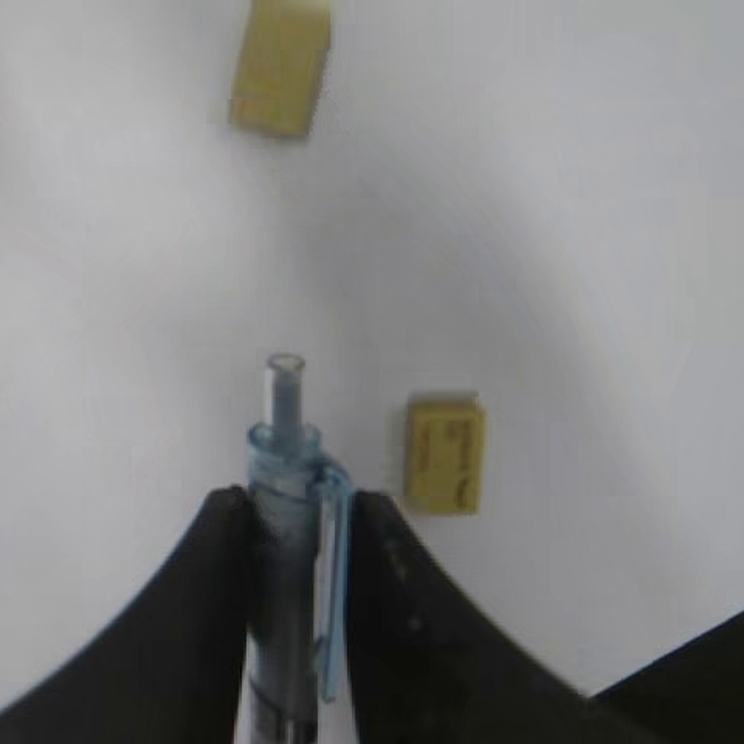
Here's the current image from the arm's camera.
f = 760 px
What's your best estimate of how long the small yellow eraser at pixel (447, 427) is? Around 0.036 meters.
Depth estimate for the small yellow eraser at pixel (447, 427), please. Around 0.244 meters.
